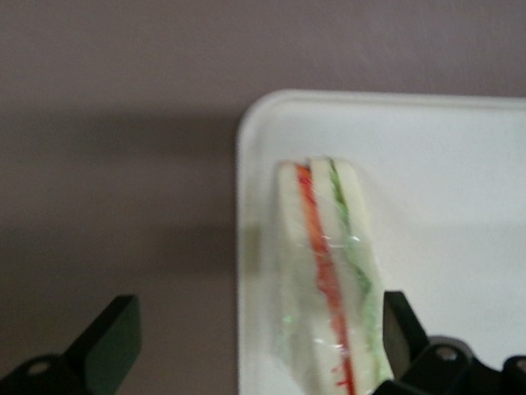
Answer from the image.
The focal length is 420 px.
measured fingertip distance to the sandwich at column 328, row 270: 7.1 cm
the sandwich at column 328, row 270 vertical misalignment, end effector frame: 2.2 cm down
